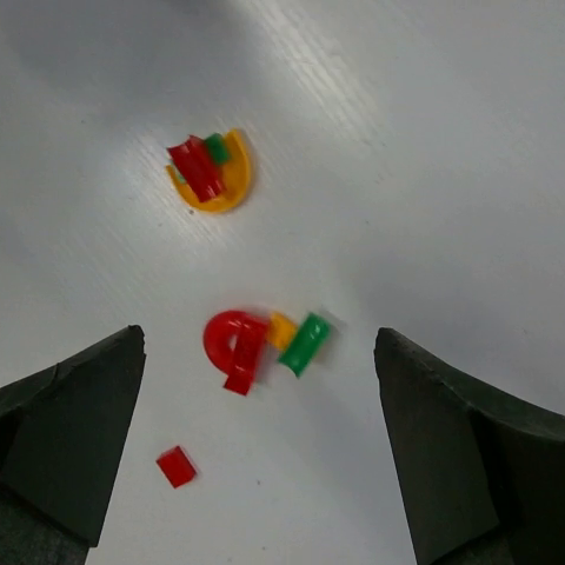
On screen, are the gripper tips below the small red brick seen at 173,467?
no
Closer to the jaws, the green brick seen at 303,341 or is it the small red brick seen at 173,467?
the green brick
